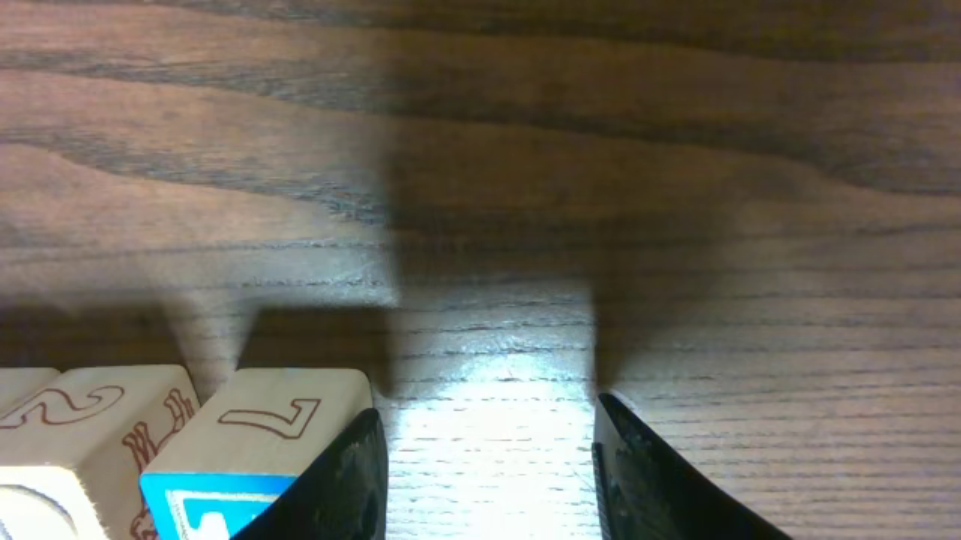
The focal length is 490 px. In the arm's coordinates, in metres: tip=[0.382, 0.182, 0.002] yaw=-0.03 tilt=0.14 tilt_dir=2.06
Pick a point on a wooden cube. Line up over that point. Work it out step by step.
Wooden cube: pixel (87, 429)
Spot straight below the gripper: (478, 413)
Offset right in the picture ≈ -0.068 m
Offset up in the picture ≈ 0.008 m (as if seen from straight overhead; perspective puts the point's pixel below the landing spot)
Picture right, in the arm's axes = (cos(yaw), sin(yaw)) = (cos(-0.03), sin(-0.03)) = (1.000, -0.030)
Picture up, in the arm's axes = (-sin(yaw), cos(yaw)) = (0.030, 1.000)
Move = offset right × picture right + offset up × picture up = -0.068 × (1.000, -0.030) + 0.008 × (0.030, 1.000) = (-0.068, 0.010) m
New position = tip + move = (0.382, 0.182) + (-0.068, 0.010) = (0.314, 0.192) m
Length of the move = √((-0.068)² + 0.010²) = 0.069 m
Lined up before moving (within 0.02 m)? 0.069 ≥ 0.02, so no
